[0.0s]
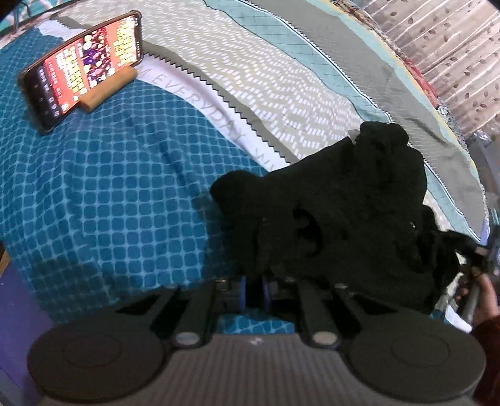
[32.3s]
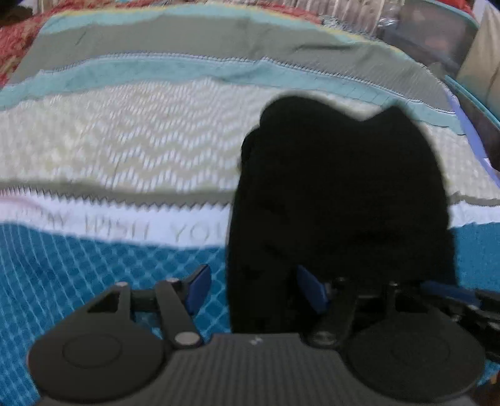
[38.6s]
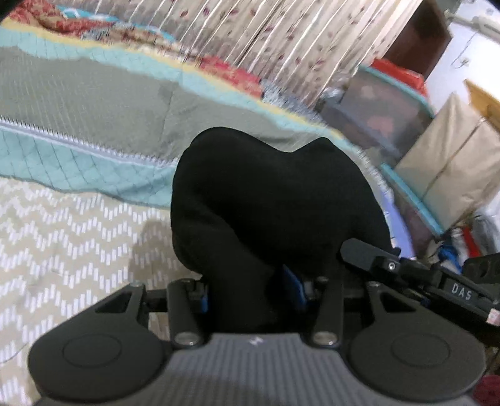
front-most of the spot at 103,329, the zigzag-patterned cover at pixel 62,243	the spot at 103,329
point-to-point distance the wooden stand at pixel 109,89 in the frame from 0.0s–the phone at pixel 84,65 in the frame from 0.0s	4.4 centimeters
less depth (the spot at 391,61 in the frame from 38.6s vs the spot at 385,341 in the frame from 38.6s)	the spot at 385,341 in the frame from 38.6s
